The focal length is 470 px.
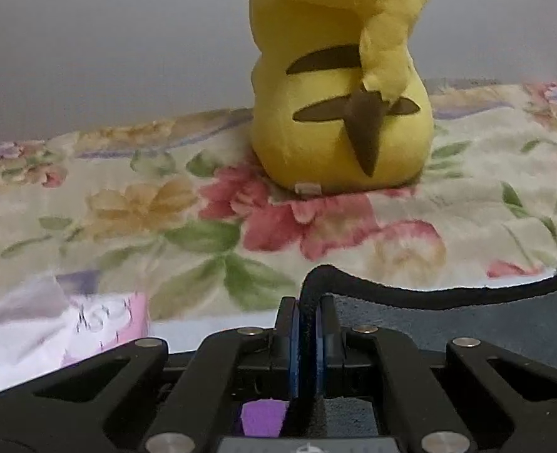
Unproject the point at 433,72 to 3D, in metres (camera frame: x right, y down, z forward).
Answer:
(0.562, -0.558, 1.571)

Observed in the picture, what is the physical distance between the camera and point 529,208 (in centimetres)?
50.5

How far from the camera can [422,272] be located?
1.390ft

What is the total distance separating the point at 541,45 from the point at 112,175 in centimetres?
169.9

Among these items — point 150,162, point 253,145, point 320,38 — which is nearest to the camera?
point 320,38

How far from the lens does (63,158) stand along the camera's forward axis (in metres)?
0.683

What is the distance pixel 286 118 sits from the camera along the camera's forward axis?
528 millimetres

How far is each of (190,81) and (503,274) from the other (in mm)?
1278

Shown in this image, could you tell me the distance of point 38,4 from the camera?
1248mm

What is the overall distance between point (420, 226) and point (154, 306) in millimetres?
288

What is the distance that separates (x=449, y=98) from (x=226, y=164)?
18.20 inches

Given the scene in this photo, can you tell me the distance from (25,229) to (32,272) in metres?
0.093

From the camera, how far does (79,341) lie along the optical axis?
24.7 centimetres

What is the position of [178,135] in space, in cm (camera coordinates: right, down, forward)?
(-16.6, -14.8, 74.5)

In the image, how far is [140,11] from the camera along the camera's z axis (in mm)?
1323

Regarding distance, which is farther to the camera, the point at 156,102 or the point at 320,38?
the point at 156,102

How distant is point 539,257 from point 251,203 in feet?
1.084

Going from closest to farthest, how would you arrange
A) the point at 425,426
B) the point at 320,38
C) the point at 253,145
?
the point at 425,426 → the point at 320,38 → the point at 253,145

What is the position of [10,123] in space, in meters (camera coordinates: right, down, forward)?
(-0.959, -0.349, 1.429)

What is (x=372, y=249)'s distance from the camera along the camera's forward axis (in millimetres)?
464

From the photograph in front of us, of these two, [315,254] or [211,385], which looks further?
[315,254]

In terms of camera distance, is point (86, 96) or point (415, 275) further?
point (86, 96)

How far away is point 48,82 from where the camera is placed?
4.552ft
